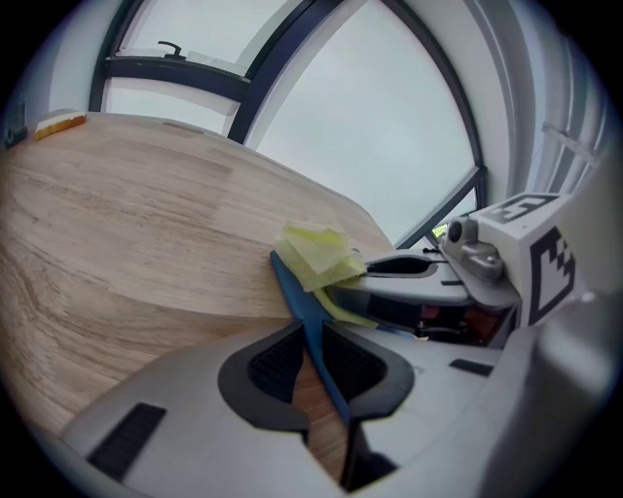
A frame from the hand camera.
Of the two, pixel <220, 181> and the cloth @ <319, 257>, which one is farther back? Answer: pixel <220, 181>
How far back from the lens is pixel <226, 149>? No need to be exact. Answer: 258 millimetres
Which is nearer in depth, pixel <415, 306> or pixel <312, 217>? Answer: pixel <415, 306>
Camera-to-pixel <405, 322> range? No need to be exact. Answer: 80 millimetres
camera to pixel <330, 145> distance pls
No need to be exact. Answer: 686 millimetres
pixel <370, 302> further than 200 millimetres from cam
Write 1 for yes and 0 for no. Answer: 0
